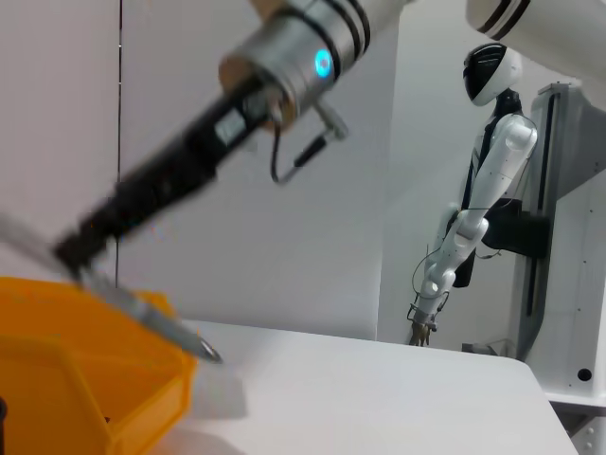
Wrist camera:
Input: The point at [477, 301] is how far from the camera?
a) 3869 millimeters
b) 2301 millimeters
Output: b)
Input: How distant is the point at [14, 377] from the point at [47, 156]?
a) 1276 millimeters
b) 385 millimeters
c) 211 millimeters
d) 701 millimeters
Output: b)
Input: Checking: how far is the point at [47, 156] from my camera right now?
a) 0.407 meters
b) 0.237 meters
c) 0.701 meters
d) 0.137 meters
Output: c)
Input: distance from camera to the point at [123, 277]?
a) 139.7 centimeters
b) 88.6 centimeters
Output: b)
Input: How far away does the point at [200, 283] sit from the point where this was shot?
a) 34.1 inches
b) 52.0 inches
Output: a)
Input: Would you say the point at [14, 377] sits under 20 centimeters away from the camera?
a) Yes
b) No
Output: b)
